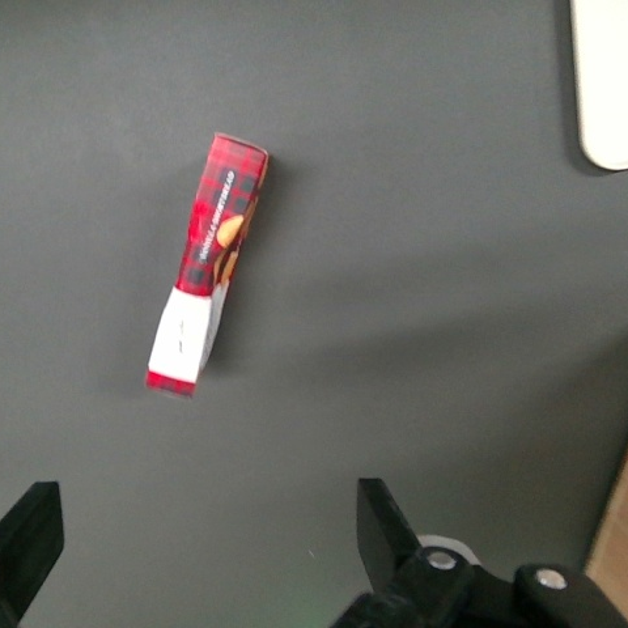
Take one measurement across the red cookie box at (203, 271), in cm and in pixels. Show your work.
True size ≈ 20.5 cm
Edge pixels: (167, 392), (243, 141)
Apparent size = √((243 − 167)² + (392 − 141)²) = 262 px
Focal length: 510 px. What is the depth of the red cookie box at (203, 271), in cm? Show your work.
Depth = focal length × true size ÷ apparent size = 510 × 20.5 ÷ 262 = 39.9 cm
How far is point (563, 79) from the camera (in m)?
0.432
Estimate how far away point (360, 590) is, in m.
0.592
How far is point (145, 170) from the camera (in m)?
0.469
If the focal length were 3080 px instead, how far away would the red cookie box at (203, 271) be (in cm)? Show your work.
Depth = focal length × true size ÷ apparent size = 3080 × 20.5 ÷ 262 = 241.0 cm
